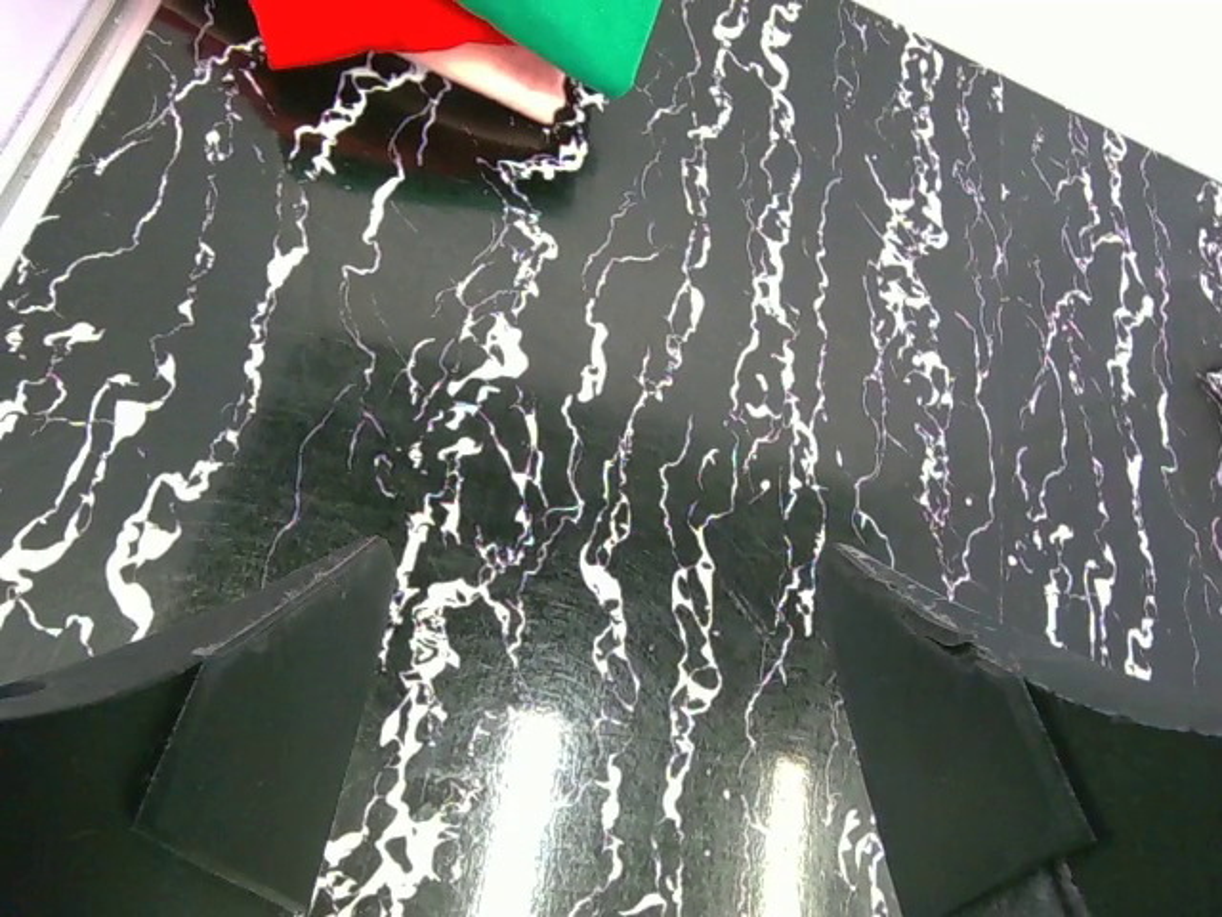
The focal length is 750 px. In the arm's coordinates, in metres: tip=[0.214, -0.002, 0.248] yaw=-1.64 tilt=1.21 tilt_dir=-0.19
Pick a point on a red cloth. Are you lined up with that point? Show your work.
Red cloth: at (302, 33)
Where the gripper would land if lowered straight down: (455, 649)
Gap right in the image ≈ -0.112 m
Gap up in the image ≈ 0.315 m
Image right, in the arm's axes = (cos(yaw), sin(yaw)) = (cos(-1.64), sin(-1.64)) = (-0.069, -0.998)
Image up, in the arm's axes = (-sin(yaw), cos(yaw)) = (0.998, -0.069)
Move = gap right × image right + gap up × image up = -0.112 × (-0.069, -0.998) + 0.315 × (0.998, -0.069) = (0.322, 0.090) m
Goal = tip + move = (0.214, -0.002) + (0.322, 0.090) = (0.536, 0.088) m
Length of the move = √(0.322² + 0.090²) = 0.334 m
Lined up (within 0.02 m)? 0.334 ≥ 0.02, so no
